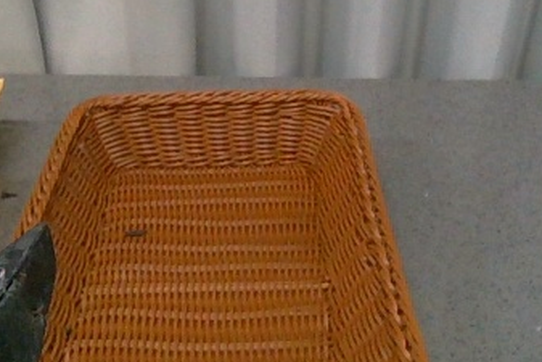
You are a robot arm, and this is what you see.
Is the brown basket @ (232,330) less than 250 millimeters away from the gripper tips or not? No.
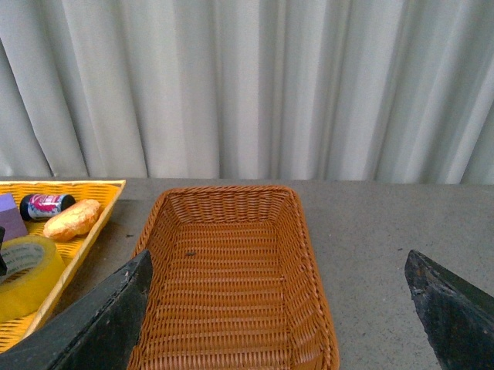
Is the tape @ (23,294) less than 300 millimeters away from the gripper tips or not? No.
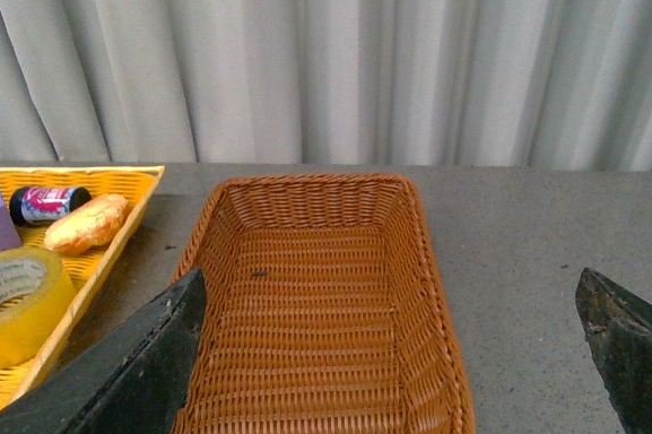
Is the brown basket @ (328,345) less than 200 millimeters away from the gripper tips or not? No.
